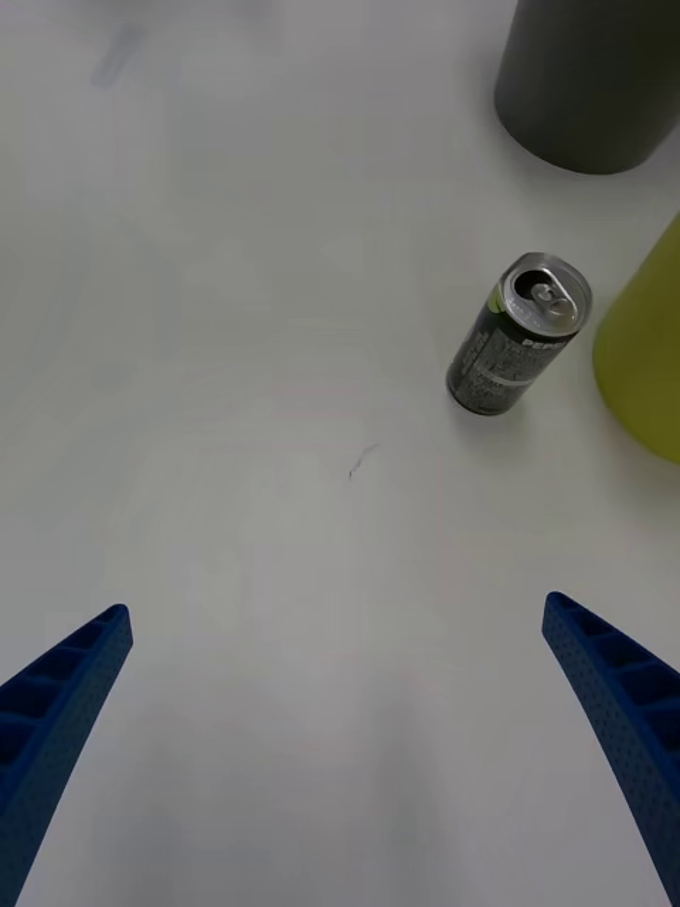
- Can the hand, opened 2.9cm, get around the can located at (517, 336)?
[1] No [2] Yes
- [1]
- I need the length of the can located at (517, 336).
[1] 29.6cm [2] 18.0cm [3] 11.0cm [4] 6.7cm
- [3]
